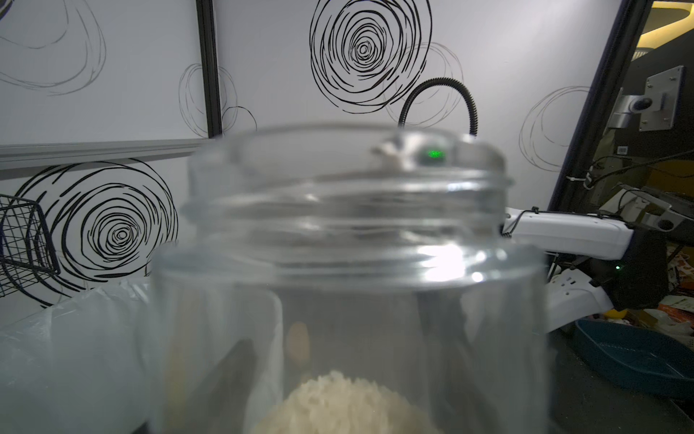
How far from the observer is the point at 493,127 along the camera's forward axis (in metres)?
0.628

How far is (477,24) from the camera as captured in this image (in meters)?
0.573

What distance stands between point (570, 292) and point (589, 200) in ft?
1.162

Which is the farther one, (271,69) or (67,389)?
(271,69)

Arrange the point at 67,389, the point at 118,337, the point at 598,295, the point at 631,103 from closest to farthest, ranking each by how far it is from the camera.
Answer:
the point at 67,389 < the point at 118,337 < the point at 598,295 < the point at 631,103

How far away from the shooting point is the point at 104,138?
0.480 m

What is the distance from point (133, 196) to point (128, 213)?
0.036 meters

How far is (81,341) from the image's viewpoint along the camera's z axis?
0.278 metres

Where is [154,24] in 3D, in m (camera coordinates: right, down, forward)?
(-0.430, -0.414, 0.547)

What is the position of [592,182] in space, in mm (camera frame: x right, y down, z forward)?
(616, -88, 597)

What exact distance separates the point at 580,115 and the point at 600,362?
0.551 meters

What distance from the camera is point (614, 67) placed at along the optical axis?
53.2cm

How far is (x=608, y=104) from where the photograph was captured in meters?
0.552

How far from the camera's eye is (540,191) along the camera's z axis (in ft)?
2.129

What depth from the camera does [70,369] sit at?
0.870ft

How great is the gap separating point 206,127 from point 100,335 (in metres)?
0.608

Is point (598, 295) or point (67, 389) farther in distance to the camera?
point (598, 295)

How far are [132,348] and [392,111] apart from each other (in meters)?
0.691

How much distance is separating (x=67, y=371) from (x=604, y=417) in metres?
0.879

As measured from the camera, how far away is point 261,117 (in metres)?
0.736

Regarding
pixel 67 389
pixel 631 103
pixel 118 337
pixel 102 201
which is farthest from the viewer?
pixel 631 103

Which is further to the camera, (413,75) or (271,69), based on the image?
(271,69)

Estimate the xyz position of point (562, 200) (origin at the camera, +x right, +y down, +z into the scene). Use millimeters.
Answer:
(573, -49, 632)
